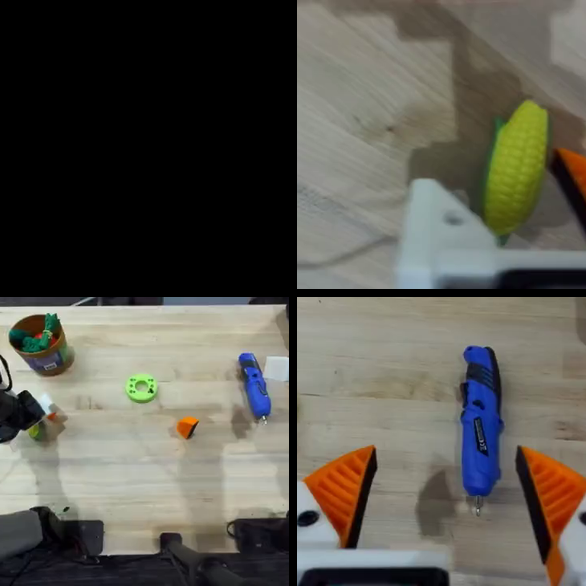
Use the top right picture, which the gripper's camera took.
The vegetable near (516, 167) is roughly 32 millimetres across.
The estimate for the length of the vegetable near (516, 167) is 87 millimetres.
